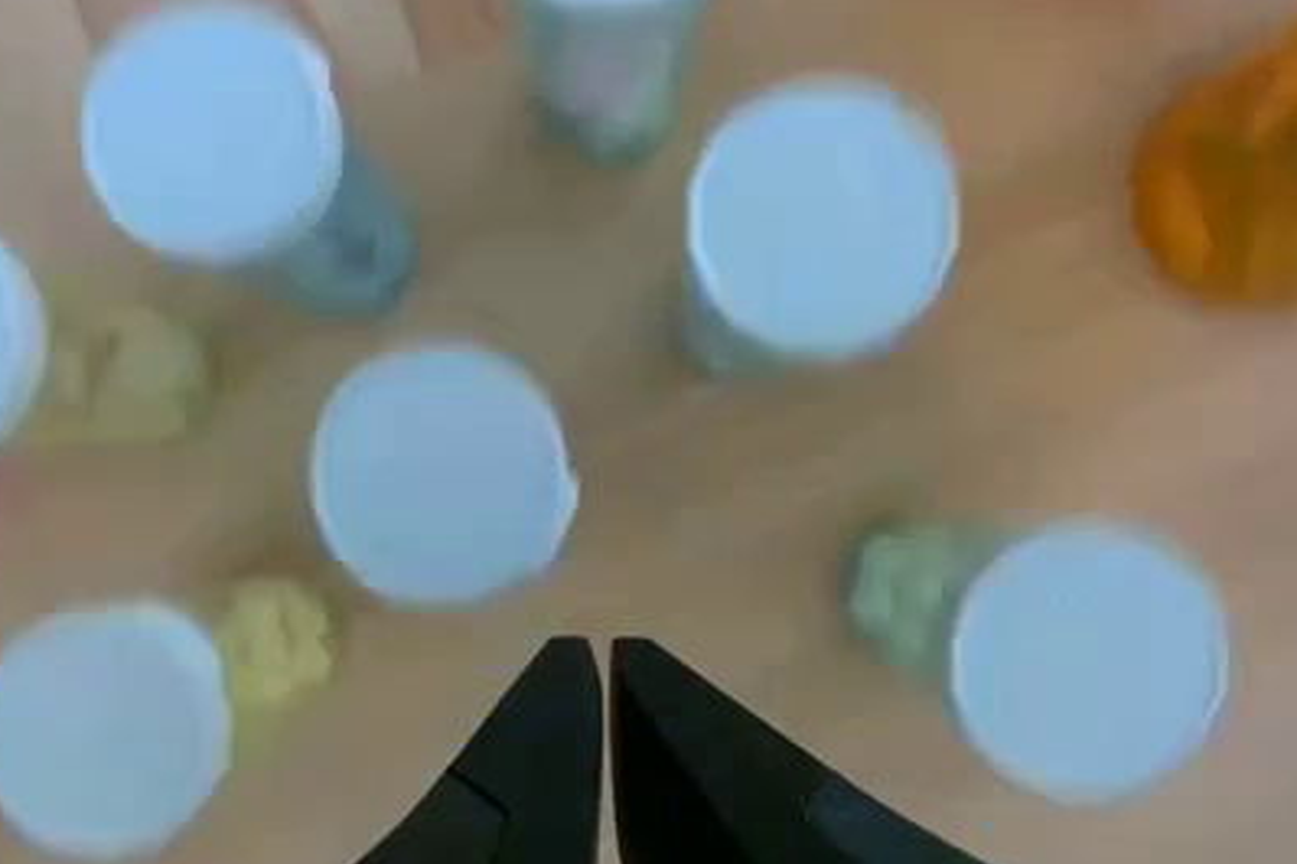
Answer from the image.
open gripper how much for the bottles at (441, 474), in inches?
1.1 in

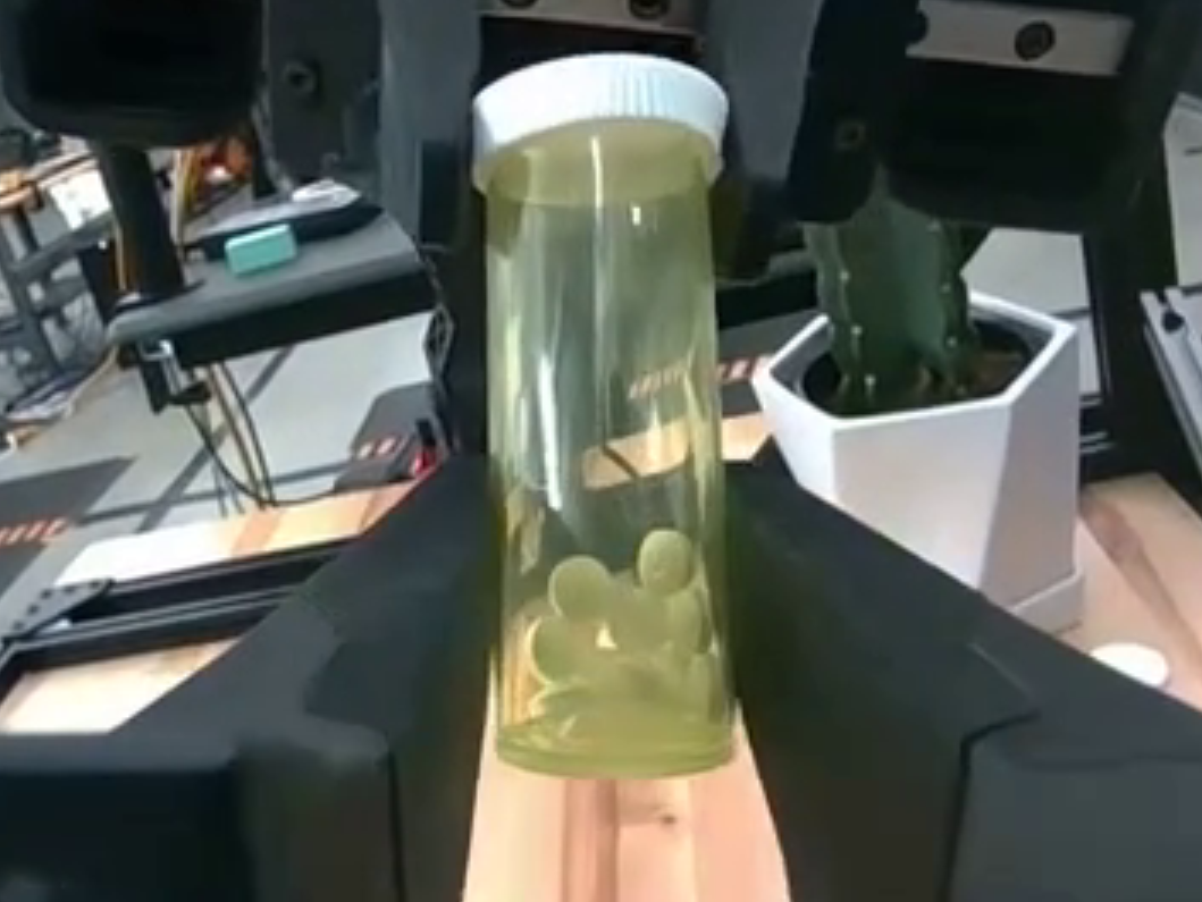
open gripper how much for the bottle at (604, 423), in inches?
0.8 in

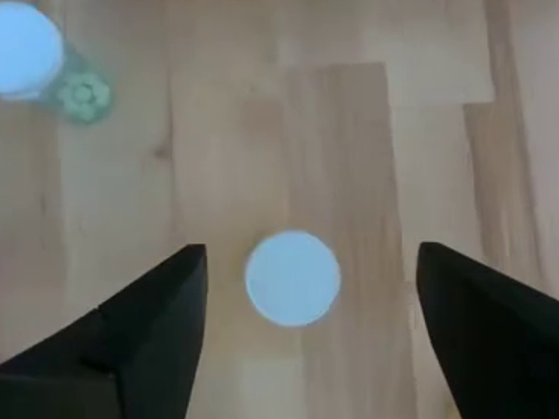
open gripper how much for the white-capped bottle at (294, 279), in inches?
1.1 in

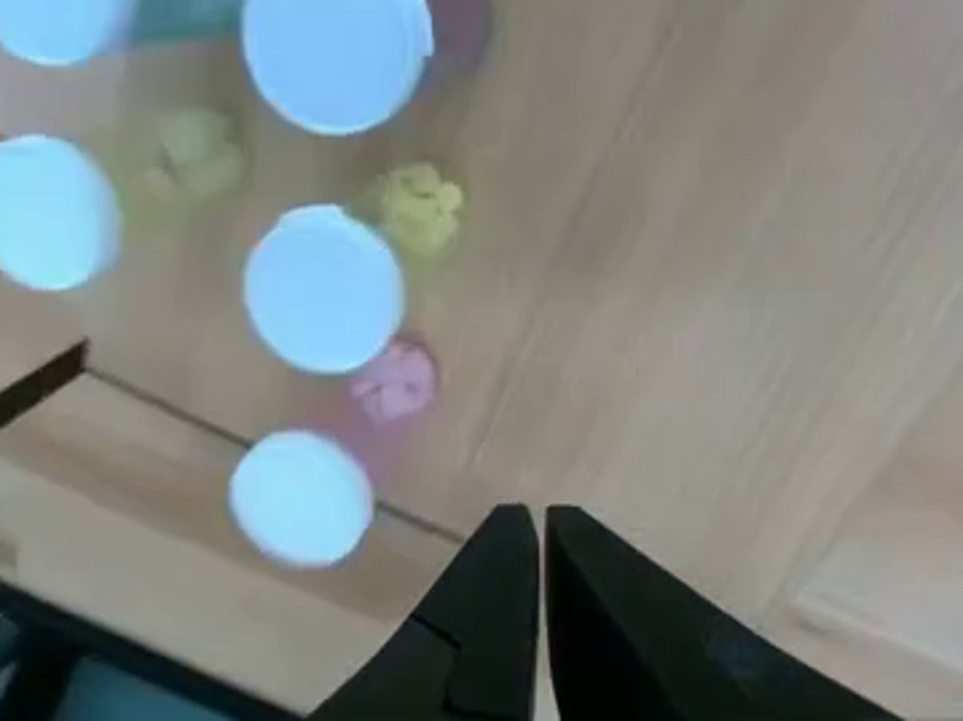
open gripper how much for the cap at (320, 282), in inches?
1.1 in

